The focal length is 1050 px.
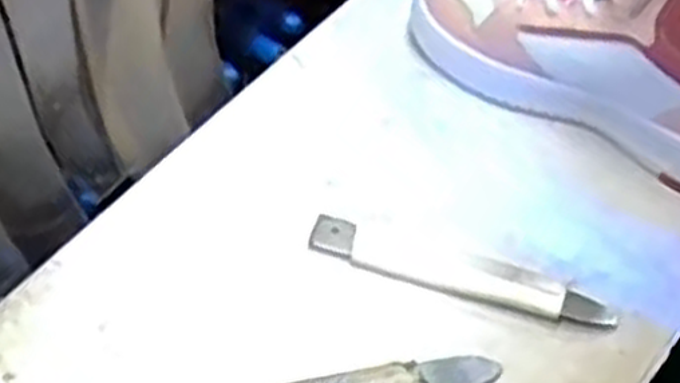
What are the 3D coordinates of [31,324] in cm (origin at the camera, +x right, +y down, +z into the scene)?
(-16.0, 6.9, 54.0)

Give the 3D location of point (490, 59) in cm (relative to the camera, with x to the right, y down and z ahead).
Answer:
(9.1, -7.9, 64.5)

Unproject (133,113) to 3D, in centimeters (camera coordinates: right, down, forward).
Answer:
(-11.9, -4.5, 60.5)

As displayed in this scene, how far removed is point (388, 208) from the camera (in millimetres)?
596

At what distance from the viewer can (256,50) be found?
747 mm

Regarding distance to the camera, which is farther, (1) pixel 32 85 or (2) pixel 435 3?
(2) pixel 435 3

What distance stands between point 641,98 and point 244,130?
231 mm

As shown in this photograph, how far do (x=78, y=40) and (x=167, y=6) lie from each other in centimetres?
6.4

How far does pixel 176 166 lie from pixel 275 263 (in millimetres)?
92

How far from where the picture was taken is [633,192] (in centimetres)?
63.3

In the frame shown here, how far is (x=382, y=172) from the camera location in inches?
24.46

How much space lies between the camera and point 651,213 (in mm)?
630

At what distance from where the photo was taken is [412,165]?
63.0cm

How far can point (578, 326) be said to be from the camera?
22.15 inches

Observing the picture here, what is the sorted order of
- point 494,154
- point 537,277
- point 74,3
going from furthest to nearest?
point 494,154 > point 537,277 > point 74,3

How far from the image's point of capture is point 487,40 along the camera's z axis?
2.101 ft

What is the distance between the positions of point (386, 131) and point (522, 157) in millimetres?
84

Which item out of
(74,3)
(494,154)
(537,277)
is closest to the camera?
(74,3)

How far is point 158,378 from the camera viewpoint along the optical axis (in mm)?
529

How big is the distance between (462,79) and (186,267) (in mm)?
216

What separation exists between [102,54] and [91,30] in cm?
2.2

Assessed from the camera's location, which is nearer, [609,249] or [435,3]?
[609,249]

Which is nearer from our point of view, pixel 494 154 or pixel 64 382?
pixel 64 382
